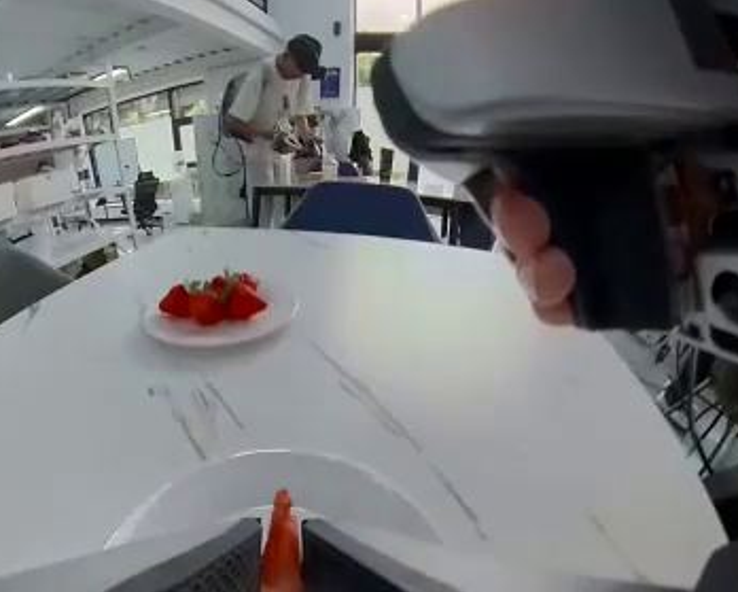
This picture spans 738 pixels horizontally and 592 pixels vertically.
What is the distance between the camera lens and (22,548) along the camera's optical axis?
0.063 m

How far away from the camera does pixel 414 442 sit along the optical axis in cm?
18.2

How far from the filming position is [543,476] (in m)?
0.171

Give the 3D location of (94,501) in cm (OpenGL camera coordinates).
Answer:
(-13.7, -10.1, -10.1)

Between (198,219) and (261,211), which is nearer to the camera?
(261,211)

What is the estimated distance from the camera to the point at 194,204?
5.121m

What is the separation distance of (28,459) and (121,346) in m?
0.132

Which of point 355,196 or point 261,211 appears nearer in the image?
point 355,196

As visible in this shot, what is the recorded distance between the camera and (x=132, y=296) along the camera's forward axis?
0.317 meters

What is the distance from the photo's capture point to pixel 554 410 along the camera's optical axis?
230 millimetres

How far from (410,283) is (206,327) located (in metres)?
0.256

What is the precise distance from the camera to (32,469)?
0.102 meters

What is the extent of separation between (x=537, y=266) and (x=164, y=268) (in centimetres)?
45.6

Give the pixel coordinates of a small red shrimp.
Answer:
[274,586]

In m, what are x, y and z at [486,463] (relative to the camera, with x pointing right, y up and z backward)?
(0.074, -0.095, -0.175)

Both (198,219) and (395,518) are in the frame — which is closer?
(395,518)

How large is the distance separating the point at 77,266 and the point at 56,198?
0.696 metres

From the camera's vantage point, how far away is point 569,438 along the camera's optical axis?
0.670 feet
